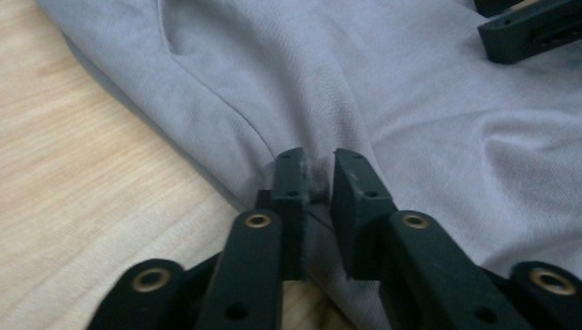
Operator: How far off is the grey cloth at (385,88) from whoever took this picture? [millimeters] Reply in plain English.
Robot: That's 130 mm.
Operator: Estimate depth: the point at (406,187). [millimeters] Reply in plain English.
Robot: About 102 mm from the camera.
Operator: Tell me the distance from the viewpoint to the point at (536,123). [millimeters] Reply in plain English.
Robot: 114 mm.
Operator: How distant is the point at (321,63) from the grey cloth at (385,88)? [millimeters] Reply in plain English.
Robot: Straight line: 31 mm.
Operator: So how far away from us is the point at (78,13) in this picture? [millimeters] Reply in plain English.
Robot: Approximately 139 mm.
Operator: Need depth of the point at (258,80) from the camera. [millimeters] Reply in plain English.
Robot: It's roughly 125 mm from the lens.
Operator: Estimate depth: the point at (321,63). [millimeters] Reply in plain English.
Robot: I'd say 121 mm.
